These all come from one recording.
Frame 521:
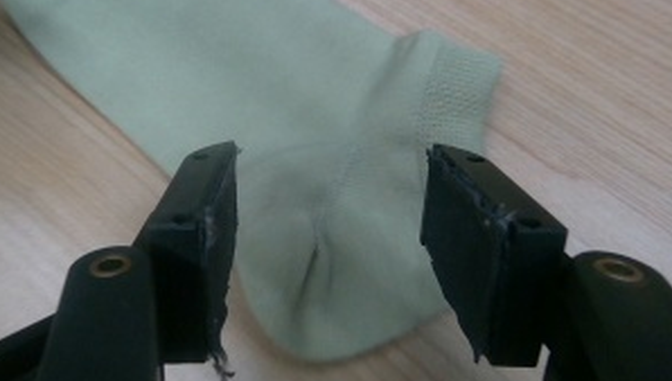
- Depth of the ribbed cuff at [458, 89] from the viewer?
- 143 mm.
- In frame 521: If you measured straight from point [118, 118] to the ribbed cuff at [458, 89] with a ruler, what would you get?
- Roughly 102 mm.
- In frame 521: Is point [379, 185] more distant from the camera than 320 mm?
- No
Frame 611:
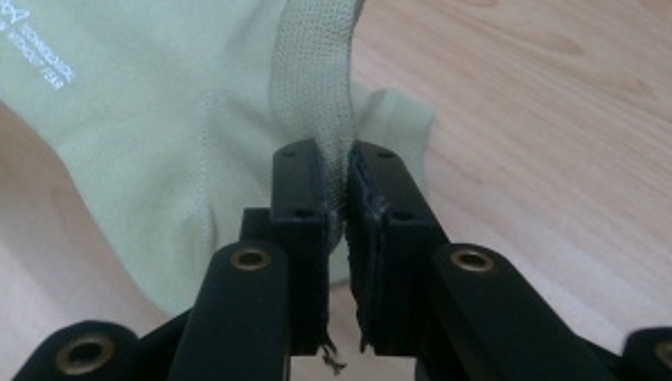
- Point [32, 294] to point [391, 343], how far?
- My estimate is 179 mm.
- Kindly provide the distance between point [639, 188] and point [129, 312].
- The distance is about 234 mm.
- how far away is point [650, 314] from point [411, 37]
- Best guess: 164 mm.
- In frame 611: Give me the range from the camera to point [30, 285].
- That's 197 mm.
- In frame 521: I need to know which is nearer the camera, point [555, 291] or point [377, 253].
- Point [555, 291] sits closer.
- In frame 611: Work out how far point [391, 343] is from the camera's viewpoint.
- The camera is 82 mm from point [391, 343].
